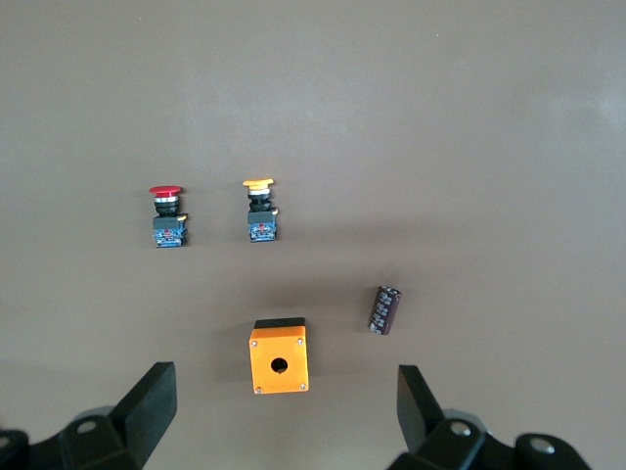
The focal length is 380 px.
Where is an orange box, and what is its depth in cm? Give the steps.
Location: (279, 364)
Opposite edges: (276, 320), (280, 392)
Apparent span = sqrt((280 - 276)**2 + (392 - 320)**2) = 72 px
Physical span ~ 9.4 cm
Distance from the camera = focal length * physical span / apparent span = 380 * 9.4 / 72 = 49.6 cm
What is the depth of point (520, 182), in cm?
51.1
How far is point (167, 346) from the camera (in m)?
0.543
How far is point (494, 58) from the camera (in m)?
0.478
